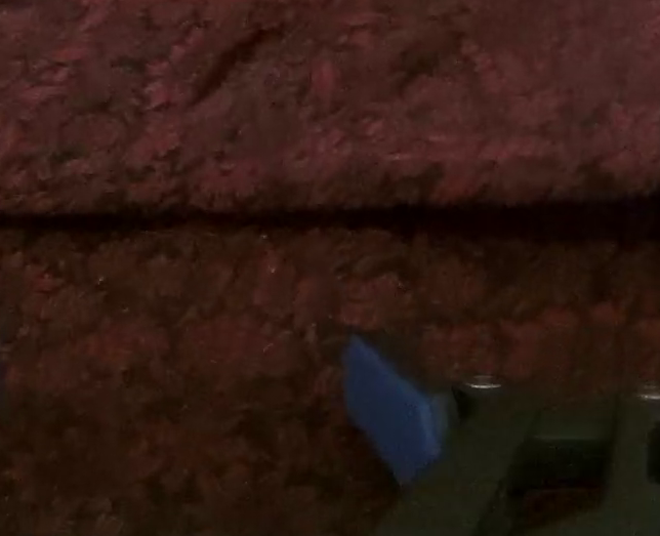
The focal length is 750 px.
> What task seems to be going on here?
Unclear, perhaps handling fuzzy fabric
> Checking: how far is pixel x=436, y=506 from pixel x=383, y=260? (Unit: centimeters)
12.0
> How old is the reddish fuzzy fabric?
The photo doesn't show how old the fabric is, so I can't tell.
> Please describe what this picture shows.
A dim close-up shows reddish, fuzzy fabric with a dark crease running across it, and part of a dark gripper with a blue tip at the lower right.
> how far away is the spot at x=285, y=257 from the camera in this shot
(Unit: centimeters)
19.3
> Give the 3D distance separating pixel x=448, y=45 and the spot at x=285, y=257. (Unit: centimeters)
9.7
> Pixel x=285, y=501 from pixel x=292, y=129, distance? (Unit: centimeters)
11.0
